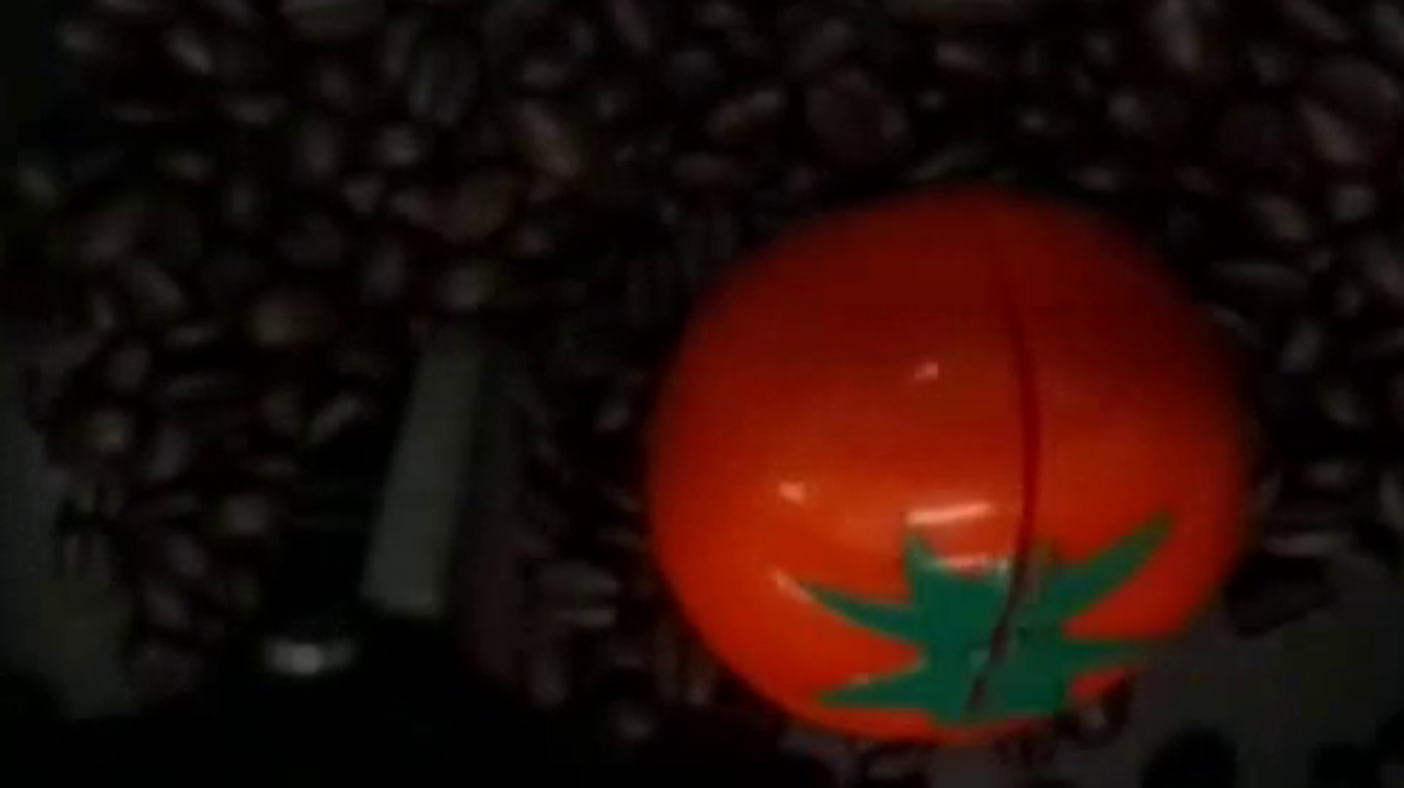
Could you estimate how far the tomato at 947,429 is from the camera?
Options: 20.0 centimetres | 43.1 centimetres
20.0 centimetres
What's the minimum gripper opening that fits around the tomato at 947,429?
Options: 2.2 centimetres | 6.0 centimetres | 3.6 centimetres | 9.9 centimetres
6.0 centimetres
